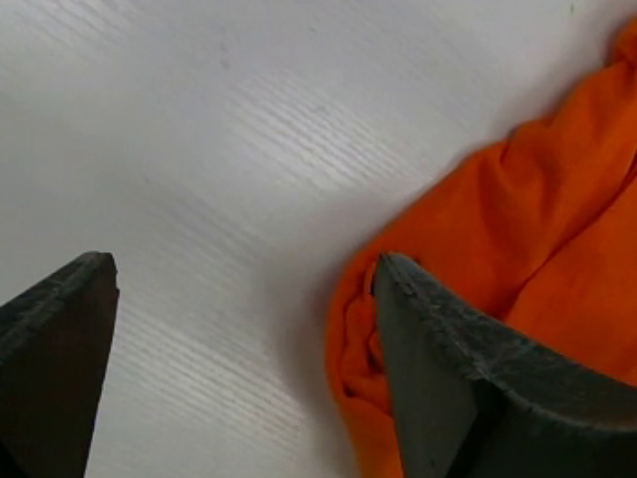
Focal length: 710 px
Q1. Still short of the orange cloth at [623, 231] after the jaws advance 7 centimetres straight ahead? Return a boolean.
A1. True

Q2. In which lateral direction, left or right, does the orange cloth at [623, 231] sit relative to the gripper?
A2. Right.

